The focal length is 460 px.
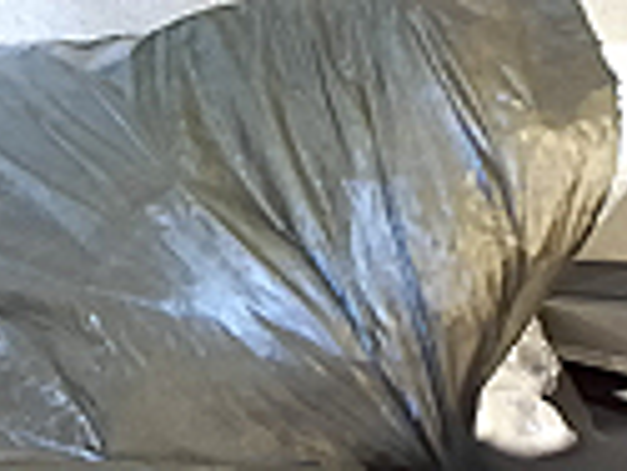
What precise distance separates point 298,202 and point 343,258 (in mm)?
20

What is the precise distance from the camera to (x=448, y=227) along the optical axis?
0.398 feet

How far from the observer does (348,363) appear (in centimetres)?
11.7

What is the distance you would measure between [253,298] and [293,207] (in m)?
0.027

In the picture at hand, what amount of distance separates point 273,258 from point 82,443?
3.20 inches

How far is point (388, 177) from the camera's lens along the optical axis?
0.125 meters

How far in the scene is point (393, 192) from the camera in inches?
4.85

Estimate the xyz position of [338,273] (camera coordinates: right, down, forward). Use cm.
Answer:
(0.7, 1.0, 12.2)

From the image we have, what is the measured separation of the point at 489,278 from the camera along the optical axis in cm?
12.2

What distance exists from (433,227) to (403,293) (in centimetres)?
1.9

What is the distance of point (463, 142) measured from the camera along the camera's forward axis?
0.417 ft

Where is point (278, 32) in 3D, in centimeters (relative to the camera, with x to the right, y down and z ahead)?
(-1.1, -6.5, 14.6)

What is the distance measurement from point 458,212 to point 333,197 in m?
0.034

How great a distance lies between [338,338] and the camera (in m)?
0.118

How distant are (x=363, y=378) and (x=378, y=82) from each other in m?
0.084

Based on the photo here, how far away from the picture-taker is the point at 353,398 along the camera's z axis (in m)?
0.117

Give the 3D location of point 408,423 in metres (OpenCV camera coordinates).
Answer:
(0.025, 0.049, 0.117)

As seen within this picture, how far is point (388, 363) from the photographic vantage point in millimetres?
116
